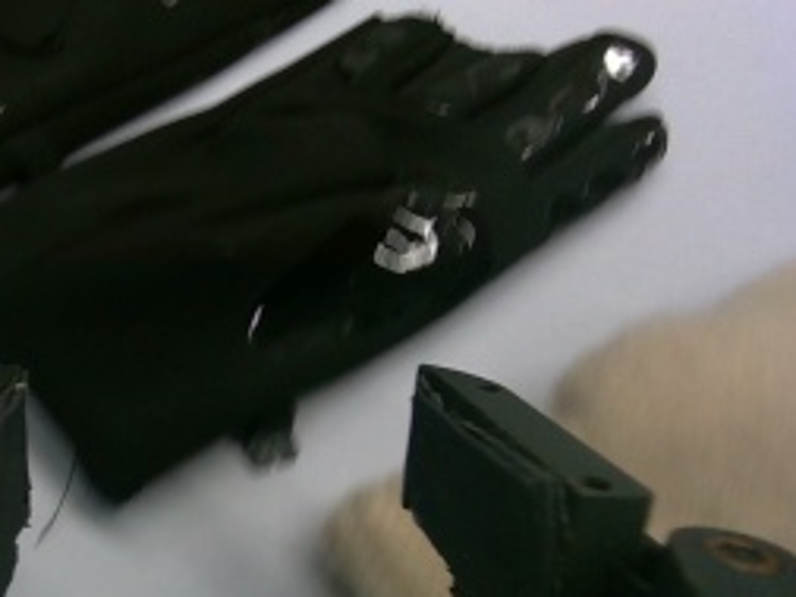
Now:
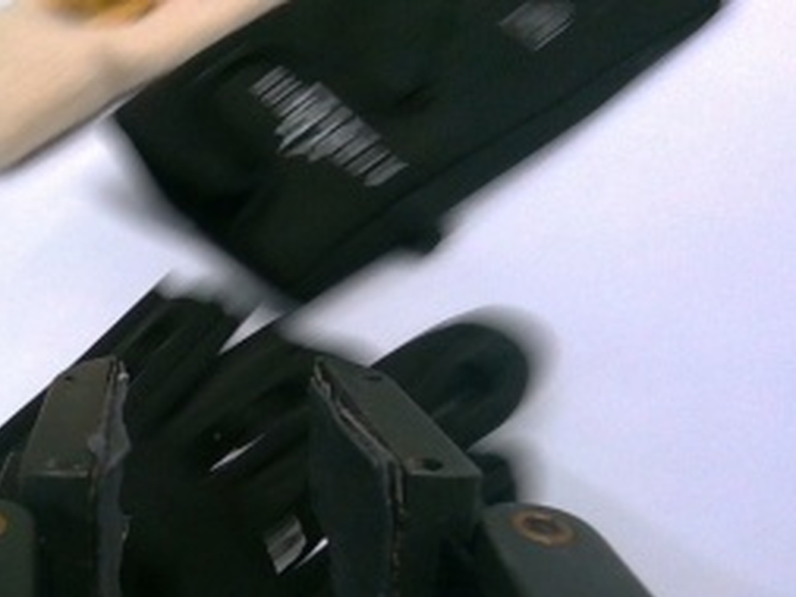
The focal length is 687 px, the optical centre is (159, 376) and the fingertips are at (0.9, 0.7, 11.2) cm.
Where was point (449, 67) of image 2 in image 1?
[80, 17]
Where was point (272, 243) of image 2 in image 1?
out of view
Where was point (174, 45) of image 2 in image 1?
out of view
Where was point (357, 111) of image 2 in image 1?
out of view
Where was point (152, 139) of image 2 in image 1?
out of view
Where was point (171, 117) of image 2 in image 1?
out of view
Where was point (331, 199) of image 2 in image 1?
out of view
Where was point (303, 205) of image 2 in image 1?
out of view
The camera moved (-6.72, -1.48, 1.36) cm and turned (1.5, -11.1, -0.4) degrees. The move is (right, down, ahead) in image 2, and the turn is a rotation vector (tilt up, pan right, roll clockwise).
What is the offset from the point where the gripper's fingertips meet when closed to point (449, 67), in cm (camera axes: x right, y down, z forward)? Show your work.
Same point in image 1: (80, 17)
Lens distortion: small
Corrected for the turn = (80, 17) rotated by (-1.5, 11.1, 0.4) degrees = (216, 41)
Disparity in x = 216 - 449 = -233 px
Pixels from centre = 216 - 159 = 57 px
Depth = (focal length × move right - pixels from centre × move ahead) / disparity = (687 × (-6.72) - 57 × 1.36) / (-233) = (-4616.64 - 77.52) / (-233) = -4694.16 / (-233) = 20.1 cm
Right of the camera = (x - centre x) × depth / focal length = (449 - 159) × 20.1 / 687 = 8.5 cm
Down from the camera = (y - centre y) × depth / focal length = (67 - 376) × 20.1 / 687 = -9.0 cm
From the fingertips = (right, down, depth) - fingertips = (8.5, -9.0, 20.1) - (0.9, 0.7, 11.2) = (7.6, -9.7, 8.9) cm
Would the fingertips close on that exact spot? no
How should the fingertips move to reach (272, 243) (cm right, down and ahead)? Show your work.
Same point in image 1: out of view, so can't triangulate
Depth ≈ 18.4 cm
Right of the camera = (x - centre x) × depth / focal length = (272 - 159) × 18.4 / 687 = 3.0 cm
Down from the camera = (y - centre y) × depth / focal length = (243 - 376) × 18.4 / 687 = -3.6 cm
From the fingertips = (right, down, depth) - fingertips = (3.0, -3.6, 18.4) - (0.9, 0.7, 11.2) = (2.1, -4.3, 7.2) cm
Would the fingertips close on that exact spot? no
